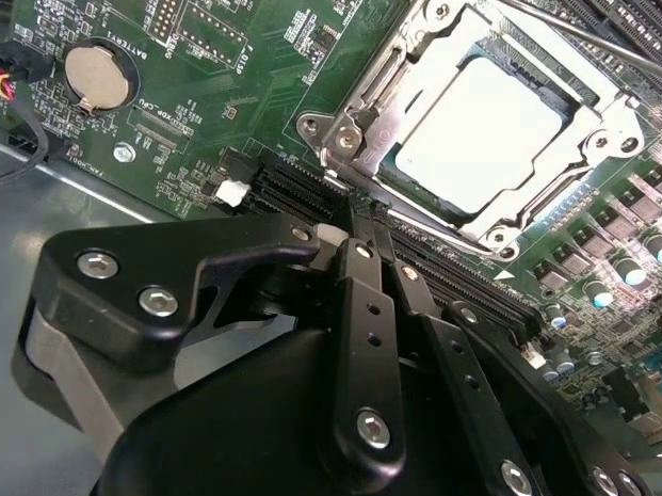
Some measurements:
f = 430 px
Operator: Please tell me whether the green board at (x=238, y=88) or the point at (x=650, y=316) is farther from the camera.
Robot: The point at (x=650, y=316).
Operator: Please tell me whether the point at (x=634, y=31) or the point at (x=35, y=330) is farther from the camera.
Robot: The point at (x=634, y=31).
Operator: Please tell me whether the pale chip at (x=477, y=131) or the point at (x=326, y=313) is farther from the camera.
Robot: The pale chip at (x=477, y=131).
